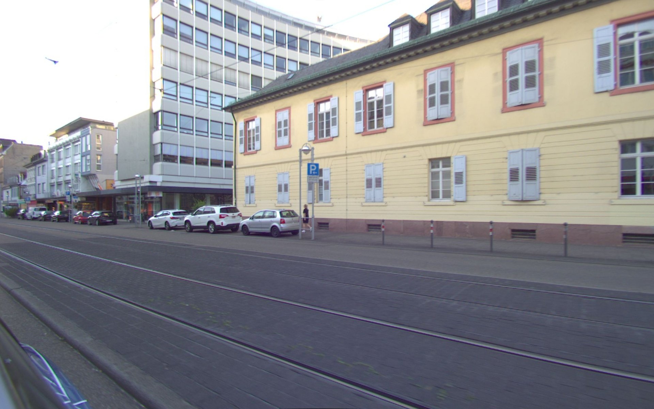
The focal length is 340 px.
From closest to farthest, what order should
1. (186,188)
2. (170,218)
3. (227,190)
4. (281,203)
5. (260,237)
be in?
(260,237), (281,203), (170,218), (186,188), (227,190)

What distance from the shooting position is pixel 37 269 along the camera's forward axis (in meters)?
8.21

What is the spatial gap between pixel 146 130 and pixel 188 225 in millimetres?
18533

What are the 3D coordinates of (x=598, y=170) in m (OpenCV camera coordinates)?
(9.98, -1.15, 12.26)

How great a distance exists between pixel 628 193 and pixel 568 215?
1.87 meters

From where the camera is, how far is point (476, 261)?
30.9ft

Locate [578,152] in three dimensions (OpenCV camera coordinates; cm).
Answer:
(951, -183, 1261)

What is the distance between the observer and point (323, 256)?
10.7 meters

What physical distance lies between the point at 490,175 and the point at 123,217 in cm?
4094

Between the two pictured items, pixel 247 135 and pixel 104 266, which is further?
pixel 247 135

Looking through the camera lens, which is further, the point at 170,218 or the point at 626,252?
the point at 170,218

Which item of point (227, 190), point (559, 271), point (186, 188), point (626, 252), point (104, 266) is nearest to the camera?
point (559, 271)

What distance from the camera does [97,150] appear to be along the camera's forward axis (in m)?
47.9

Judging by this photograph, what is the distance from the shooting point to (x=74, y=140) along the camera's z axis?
170ft

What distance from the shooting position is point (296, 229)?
59.1 feet

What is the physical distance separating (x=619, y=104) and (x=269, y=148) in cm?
1826

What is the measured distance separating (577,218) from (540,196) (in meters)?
1.43

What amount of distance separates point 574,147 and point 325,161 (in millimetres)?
11987

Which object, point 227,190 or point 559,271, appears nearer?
point 559,271

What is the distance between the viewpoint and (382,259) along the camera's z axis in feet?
33.0

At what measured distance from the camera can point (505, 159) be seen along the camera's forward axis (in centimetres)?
1416

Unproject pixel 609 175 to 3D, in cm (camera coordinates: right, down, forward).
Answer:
(1021, -96, 1207)

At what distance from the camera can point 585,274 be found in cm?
746
